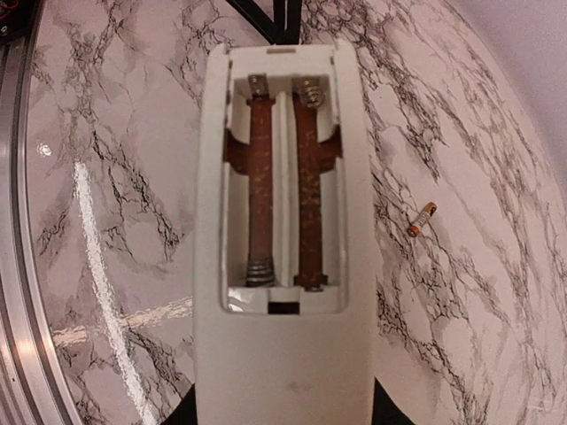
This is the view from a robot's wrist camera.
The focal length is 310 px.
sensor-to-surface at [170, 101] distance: 0.250 m.
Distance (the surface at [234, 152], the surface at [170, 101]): 0.223 m.
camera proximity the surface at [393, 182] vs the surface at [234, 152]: The surface at [234, 152].
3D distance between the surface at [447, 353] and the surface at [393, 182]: 0.179 m.
